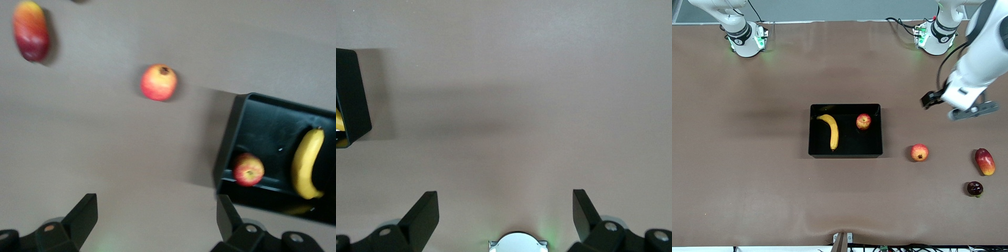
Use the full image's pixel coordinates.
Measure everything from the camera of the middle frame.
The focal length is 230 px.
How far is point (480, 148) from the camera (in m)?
0.653
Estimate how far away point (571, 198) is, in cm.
68.8
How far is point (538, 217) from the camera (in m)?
0.708
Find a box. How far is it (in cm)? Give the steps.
Pixel: (351, 94)
Opposite edges: (351, 49), (351, 144)
Span in the image = 144 − 49 = 95 px
Real span ≈ 23.6 cm
Depth = focal length × real span / span in the image = 230 × 23.6 / 95 = 57.1 cm
